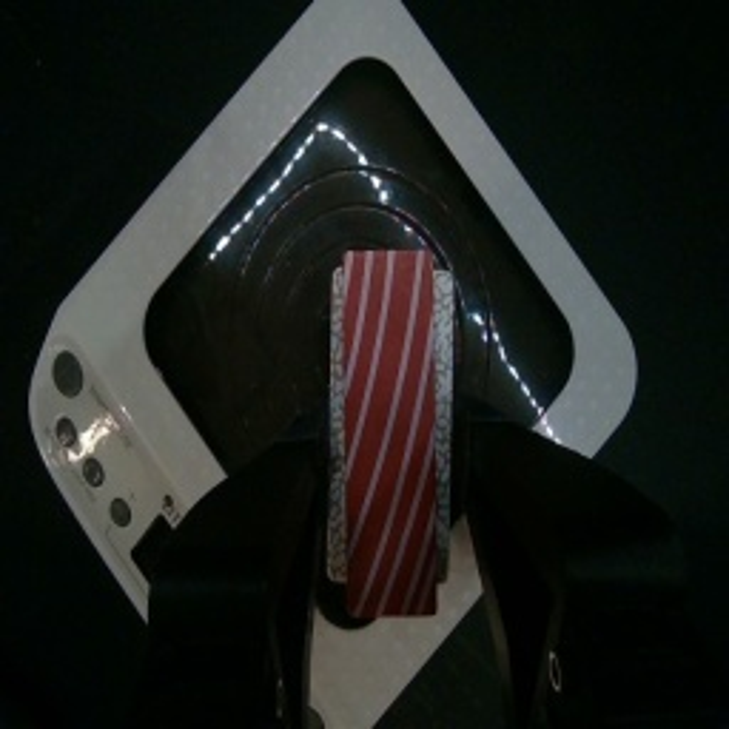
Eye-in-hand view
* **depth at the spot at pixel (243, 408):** 172 millimetres
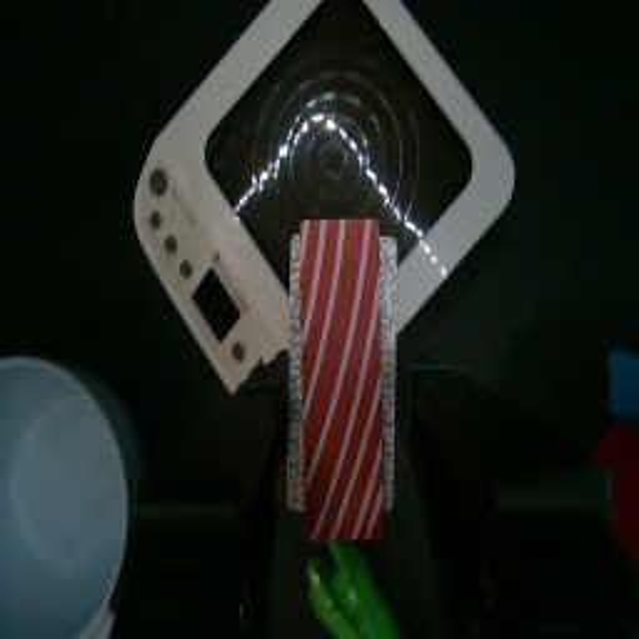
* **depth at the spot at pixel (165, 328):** 259 millimetres
